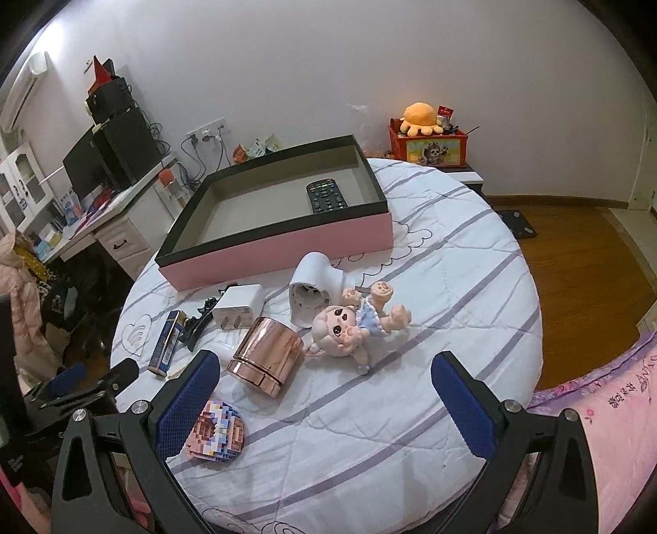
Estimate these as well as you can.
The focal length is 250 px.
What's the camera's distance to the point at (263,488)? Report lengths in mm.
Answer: 136
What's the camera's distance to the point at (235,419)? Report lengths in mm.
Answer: 168
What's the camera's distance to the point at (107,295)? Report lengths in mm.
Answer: 1378
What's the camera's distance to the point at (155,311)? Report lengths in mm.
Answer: 287
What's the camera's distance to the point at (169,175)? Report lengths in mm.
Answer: 962
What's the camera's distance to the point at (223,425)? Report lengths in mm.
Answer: 158
